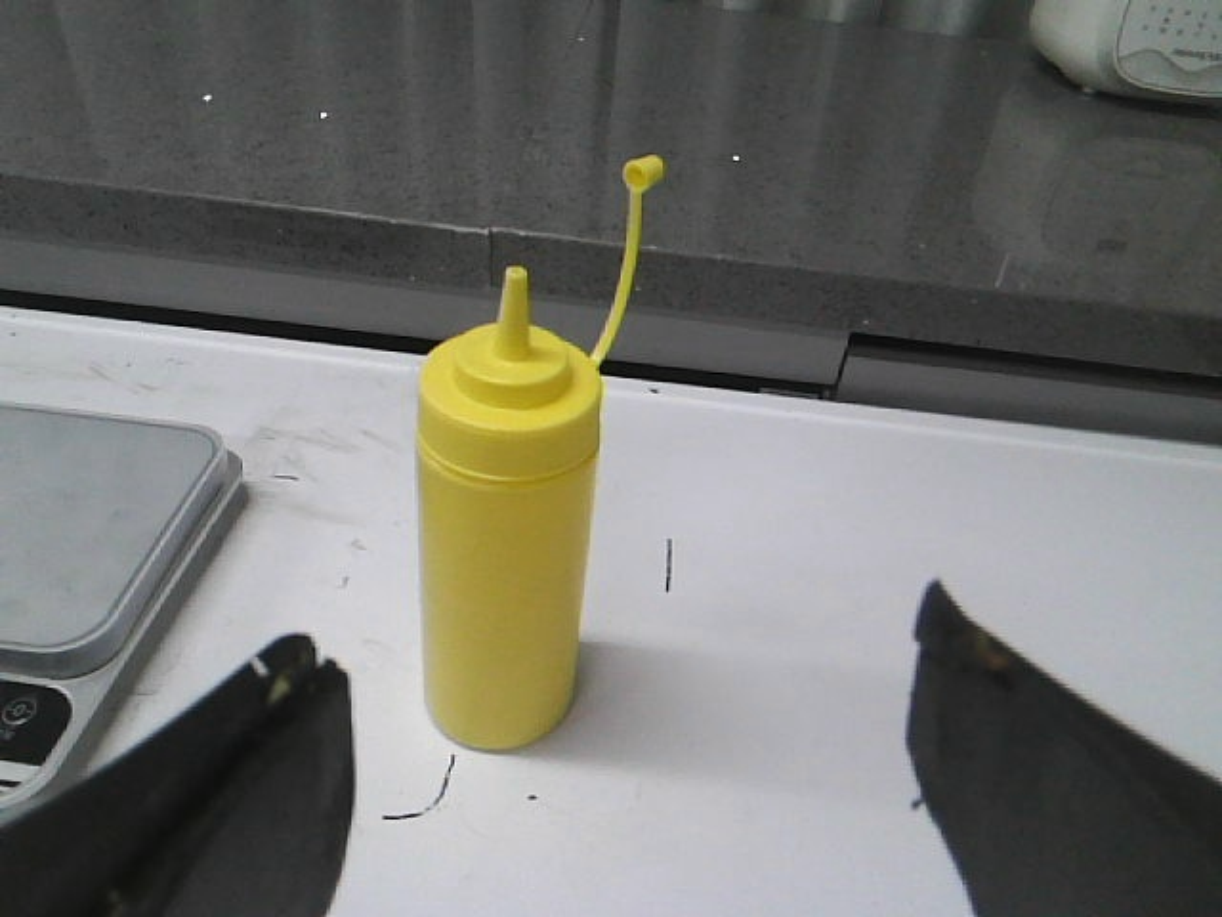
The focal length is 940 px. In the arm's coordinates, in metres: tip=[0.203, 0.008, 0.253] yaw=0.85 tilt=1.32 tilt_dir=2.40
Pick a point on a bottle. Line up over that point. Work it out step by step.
Bottle: pixel (506, 554)
Where the gripper would land: below the picture
Error right in the picture ≈ -0.031 m
Error up in the picture ≈ 0.156 m
Picture right, in the arm's axes = (cos(yaw), sin(yaw)) = (cos(0.85), sin(0.85)) = (0.660, 0.751)
Picture up, in the arm's axes = (-sin(yaw), cos(yaw)) = (-0.751, 0.660)
Move = error right * picture right + error up * picture up = -0.031 * (0.660, 0.751) + 0.156 * (-0.751, 0.660) = (-0.138, 0.080) m
Target = tip + move = (0.203, 0.008) + (-0.138, 0.080) = (0.065, 0.088) m
Distance to move = sqrt((-0.138)^2 + 0.080^2) = 0.160 m
Lined up to begin with (within 0.02 m)? 0.160 >= 0.02, so no
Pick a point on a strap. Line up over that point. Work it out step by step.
Strap: pixel (644, 176)
Where the gripper would land: below the picture
Error right in the picture ≈ 0.010 m
Error up in the picture ≈ 0.226 m
Picture right, in the arm's axes = (cos(yaw), sin(yaw)) = (cos(0.85), sin(0.85)) = (0.660, 0.751)
Picture up, in the arm's axes = (-sin(yaw), cos(yaw)) = (-0.751, 0.660)
Move = error right * picture right + error up * picture up = 0.010 * (0.660, 0.751) + 0.226 * (-0.751, 0.660) = (-0.163, 0.157) m
Target = tip + move = (0.203, 0.008) + (-0.163, 0.157) = (0.040, 0.165) m
Distance to move = sqrt((-0.163)^2 + 0.157^2) = 0.226 m
Lined up to begin with (within 0.02 m)? 0.226 >= 0.02, so no
